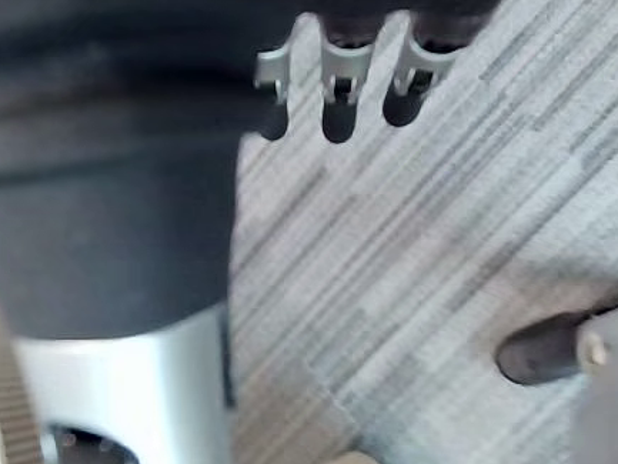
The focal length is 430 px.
### Would you say pixel <60, 80> is behind pixel <488, 202>, depth-wise, from the camera's view?
No.

### Pixel <378, 340> — depth? In inches, please. Number only.
21.2

### Work out how far pixel <328, 341> is from the camera's viewpoint. In inches, please. Number only.
22.0

### How far into the scene is pixel <213, 310>, counting from the camera? In inches, please. Number only.
2.7

### What's the distance from my viewpoint to pixel <530, 290>? In inches, please. Number only.
19.6

### Determine the distance from pixel <213, 310> to pixel <378, 340>. In inches, please. Number only.
19.5

